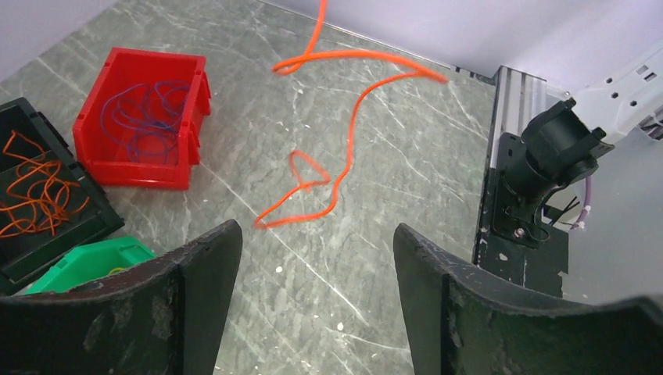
(1) Is the distance from the camera to the spot at pixel <629, 85> greater than the distance to the spot at pixel <494, 235>? True or false?
Solution: False.
(2) Is the distance from the camera to the spot at pixel <378, 94> greater than the distance to the spot at pixel <200, 245>? True or false?
Solution: True.
(3) In this photo, does the spot at pixel <592, 228> lie less than 30 inches from the point the shot was taken from? True or false?
Solution: True.
(4) Tell me the distance from the viewpoint to the spot at pixel <324, 221>. Tell me briefly.
Solution: It's 17.2 inches away.
(5) Give the depth of the spot at pixel <479, 233> relative to the camera. Tell me briefly.
Solution: Depth: 18.2 inches.
